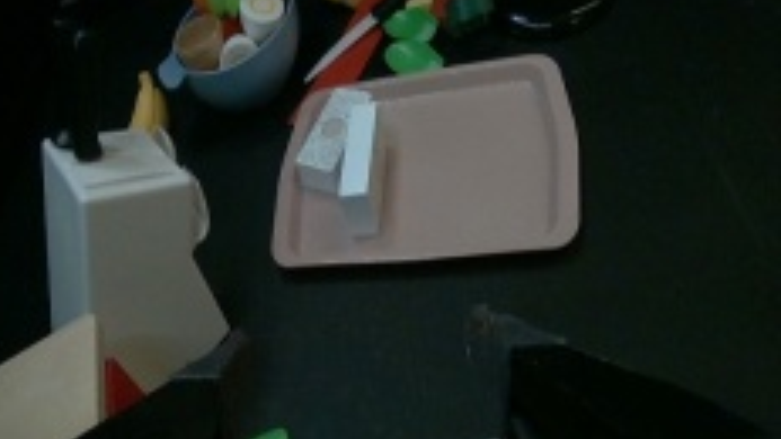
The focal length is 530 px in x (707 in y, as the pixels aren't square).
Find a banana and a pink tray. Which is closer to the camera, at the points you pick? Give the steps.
Banana: at (150, 106), depth ~ 46.3 cm
Pink tray: at (481, 160), depth ~ 37.6 cm
Compare the depths: 37.6 < 46.3
Closer to the camera: pink tray
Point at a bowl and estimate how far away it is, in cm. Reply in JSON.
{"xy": [251, 82], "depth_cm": 43.7}
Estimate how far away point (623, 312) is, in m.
0.300
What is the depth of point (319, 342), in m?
0.343
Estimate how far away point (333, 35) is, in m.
0.490
